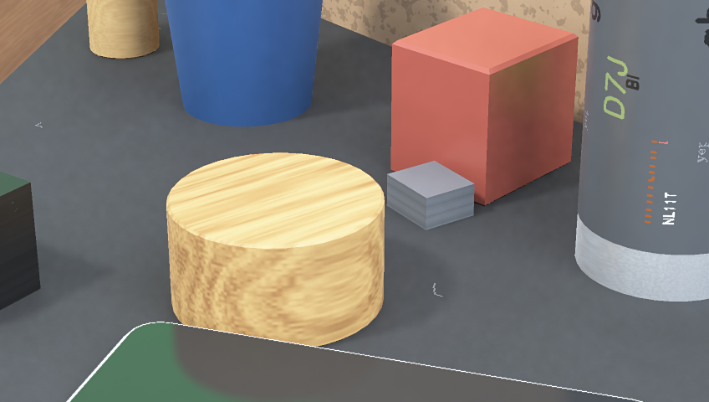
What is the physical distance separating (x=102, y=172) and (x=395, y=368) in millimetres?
168

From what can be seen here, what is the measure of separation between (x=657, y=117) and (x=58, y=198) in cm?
19.9

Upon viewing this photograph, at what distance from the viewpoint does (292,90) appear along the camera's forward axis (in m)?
0.592

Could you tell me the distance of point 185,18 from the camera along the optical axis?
1.894 feet

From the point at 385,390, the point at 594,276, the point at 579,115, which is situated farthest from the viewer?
the point at 579,115

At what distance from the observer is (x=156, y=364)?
0.430 metres

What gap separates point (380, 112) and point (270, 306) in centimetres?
17.3

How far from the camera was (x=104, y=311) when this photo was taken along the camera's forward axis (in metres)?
0.471

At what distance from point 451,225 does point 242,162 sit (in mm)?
75

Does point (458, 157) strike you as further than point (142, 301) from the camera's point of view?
Yes

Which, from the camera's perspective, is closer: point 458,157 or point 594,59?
point 594,59

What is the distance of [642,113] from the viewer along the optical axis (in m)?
0.455

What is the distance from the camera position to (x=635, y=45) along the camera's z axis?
449mm

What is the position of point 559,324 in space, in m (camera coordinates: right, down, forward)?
(0.057, 0.035, 0.465)

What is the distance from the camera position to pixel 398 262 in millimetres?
498

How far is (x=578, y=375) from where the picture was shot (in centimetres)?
44.0

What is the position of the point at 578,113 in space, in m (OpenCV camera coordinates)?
(0.080, -0.031, 0.594)
